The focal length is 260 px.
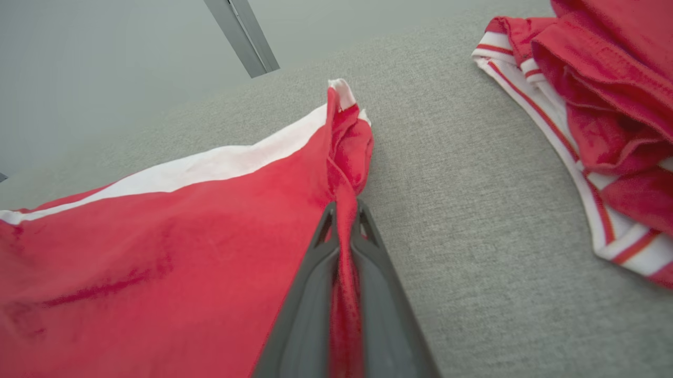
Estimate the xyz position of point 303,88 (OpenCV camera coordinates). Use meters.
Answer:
(-0.032, -0.093, 0.242)

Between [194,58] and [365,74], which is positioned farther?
[194,58]

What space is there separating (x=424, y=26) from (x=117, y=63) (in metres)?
0.658

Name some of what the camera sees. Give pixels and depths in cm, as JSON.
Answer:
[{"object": "striped garment", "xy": [605, 105], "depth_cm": 10.8}]

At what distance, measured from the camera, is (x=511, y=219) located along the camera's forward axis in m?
0.120

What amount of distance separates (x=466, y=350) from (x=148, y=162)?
10.99 inches

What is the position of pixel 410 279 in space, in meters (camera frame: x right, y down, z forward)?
(0.033, 0.041, 0.117)

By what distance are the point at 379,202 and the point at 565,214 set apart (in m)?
0.084

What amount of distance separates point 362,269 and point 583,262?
98 millimetres

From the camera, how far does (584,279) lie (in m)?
0.099

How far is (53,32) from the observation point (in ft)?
1.624

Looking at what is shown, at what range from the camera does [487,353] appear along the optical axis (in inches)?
3.75

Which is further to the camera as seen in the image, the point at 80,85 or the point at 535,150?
the point at 80,85

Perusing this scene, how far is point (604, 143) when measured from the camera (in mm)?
109

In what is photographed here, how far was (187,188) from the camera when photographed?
0.544 feet

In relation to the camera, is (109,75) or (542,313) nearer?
(542,313)

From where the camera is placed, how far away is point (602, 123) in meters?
0.113

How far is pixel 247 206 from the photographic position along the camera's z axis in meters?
0.139
